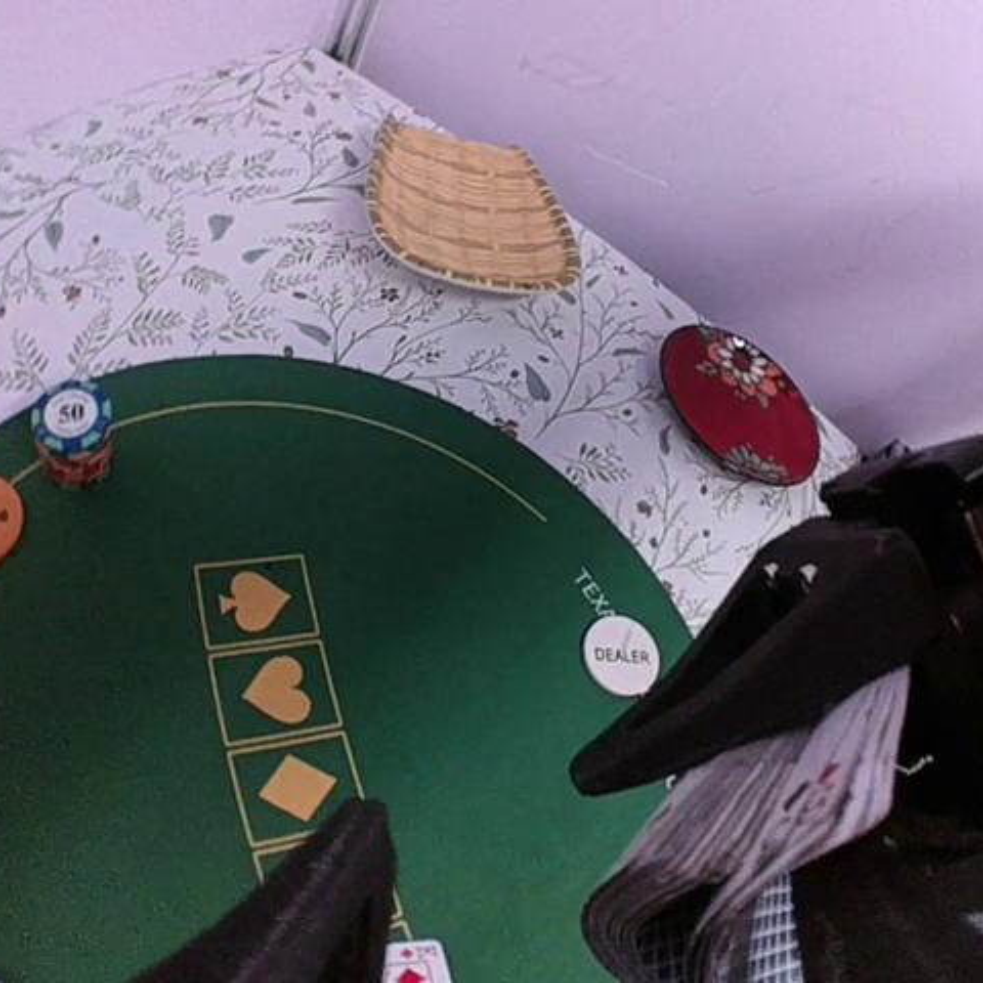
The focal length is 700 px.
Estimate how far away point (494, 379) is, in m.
0.455
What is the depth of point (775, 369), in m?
0.597
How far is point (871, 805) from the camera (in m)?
0.081
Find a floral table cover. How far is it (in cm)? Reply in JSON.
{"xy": [183, 220], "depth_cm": 39.8}
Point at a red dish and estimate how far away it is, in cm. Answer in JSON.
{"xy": [734, 398], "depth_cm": 56.3}
